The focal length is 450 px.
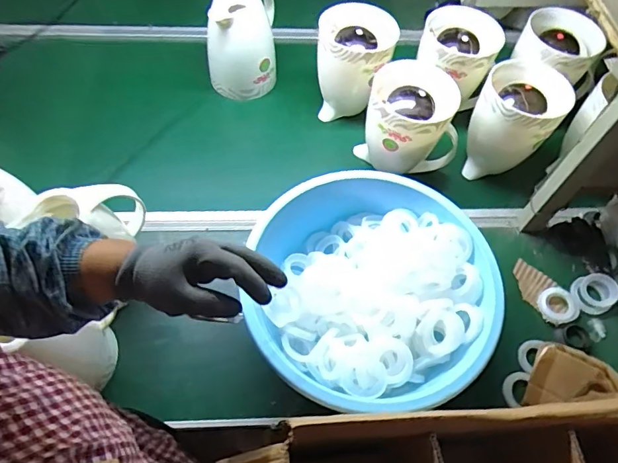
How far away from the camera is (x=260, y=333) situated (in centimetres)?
60.5

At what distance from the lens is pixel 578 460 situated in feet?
1.417

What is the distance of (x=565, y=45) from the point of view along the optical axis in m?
0.909

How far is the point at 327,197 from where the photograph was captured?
0.757 meters

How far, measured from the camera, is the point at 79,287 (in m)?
0.426

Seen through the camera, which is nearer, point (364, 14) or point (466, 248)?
point (466, 248)

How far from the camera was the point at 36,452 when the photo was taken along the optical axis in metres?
0.268

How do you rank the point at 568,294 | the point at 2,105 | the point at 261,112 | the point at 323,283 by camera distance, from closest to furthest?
1. the point at 323,283
2. the point at 568,294
3. the point at 261,112
4. the point at 2,105

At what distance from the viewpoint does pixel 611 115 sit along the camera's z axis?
627mm

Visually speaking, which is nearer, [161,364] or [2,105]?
[161,364]

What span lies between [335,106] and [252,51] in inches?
8.08

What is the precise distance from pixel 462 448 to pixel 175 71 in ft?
3.307

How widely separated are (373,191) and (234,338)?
0.330 meters

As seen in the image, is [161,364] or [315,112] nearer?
[161,364]

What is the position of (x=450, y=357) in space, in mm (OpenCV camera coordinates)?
(203, 180, 650)

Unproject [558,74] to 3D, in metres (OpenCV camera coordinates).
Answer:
(0.467, -0.294, 0.850)

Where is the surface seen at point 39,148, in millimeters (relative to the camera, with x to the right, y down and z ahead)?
(-838, -258, 1411)

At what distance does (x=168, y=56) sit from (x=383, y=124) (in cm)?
62.8

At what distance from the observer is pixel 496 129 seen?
82.6 cm

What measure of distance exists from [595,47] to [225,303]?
2.993 feet

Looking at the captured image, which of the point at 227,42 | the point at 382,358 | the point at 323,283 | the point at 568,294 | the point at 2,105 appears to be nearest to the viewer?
the point at 382,358

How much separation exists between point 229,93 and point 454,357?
71.7 cm

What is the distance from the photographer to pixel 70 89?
125.0cm
